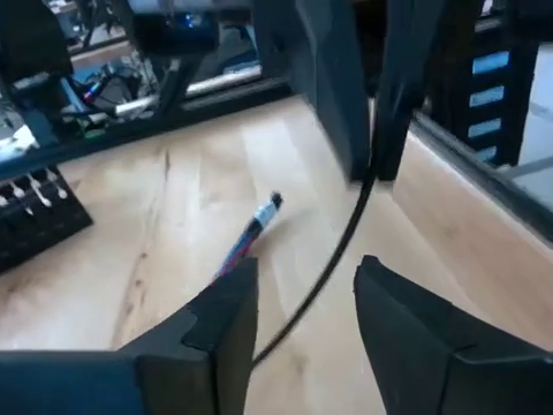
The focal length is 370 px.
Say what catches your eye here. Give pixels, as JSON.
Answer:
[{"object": "dark cable", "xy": [333, 263]}]

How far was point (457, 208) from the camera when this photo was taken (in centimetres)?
22.7

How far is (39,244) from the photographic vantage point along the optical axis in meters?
0.288

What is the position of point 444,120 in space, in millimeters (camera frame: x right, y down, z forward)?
(216, -112, 481)

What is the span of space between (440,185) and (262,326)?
15.1 centimetres

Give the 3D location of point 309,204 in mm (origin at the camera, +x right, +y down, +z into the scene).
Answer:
(23, -2, 264)

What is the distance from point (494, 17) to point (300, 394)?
19.79 inches

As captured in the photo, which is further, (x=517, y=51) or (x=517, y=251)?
(x=517, y=51)

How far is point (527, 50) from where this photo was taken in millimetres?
443

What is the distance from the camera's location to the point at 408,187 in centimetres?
25.4

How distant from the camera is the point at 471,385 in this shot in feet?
0.180

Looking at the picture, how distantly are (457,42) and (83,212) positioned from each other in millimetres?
287

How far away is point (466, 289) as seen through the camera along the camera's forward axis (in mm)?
178

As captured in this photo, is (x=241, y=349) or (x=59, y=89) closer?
(x=241, y=349)

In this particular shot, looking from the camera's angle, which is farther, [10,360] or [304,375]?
[304,375]

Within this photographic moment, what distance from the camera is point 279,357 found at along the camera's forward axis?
0.564ft

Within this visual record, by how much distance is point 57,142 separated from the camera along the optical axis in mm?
437

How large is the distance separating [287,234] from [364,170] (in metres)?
0.160
